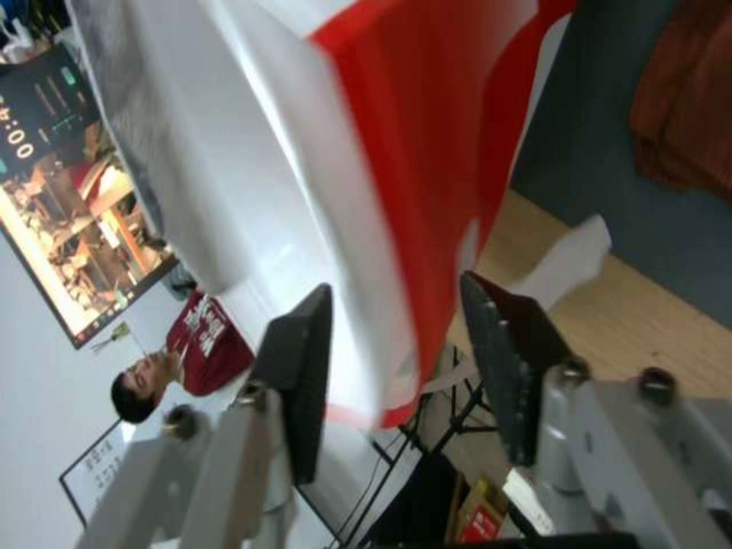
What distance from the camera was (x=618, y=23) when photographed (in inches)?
11.74

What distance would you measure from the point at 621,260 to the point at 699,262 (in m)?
0.06

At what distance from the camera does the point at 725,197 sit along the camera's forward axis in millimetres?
291

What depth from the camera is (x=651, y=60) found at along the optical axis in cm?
28.3

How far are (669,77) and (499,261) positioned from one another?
0.774 feet

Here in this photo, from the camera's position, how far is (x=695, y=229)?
32.2 centimetres

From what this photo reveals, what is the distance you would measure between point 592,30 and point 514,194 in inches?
5.79

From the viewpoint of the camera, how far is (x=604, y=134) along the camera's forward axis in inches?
13.37

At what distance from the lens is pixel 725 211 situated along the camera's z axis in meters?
0.30

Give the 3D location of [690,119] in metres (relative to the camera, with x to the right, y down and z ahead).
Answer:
(0.249, -0.093, 0.281)

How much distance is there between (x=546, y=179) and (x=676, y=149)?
11.6 cm

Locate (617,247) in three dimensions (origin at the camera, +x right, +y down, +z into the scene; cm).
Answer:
(25.7, -2.5, 37.5)

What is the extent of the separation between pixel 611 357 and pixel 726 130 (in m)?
0.22

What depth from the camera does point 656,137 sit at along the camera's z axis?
0.993 feet

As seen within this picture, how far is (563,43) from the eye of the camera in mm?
329

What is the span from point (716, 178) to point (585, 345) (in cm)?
20.3

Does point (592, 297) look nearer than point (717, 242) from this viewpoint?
No

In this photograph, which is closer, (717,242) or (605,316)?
(717,242)

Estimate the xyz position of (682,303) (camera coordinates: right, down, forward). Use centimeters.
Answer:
(30.6, 1.6, 35.4)

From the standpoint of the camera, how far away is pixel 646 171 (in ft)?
1.06
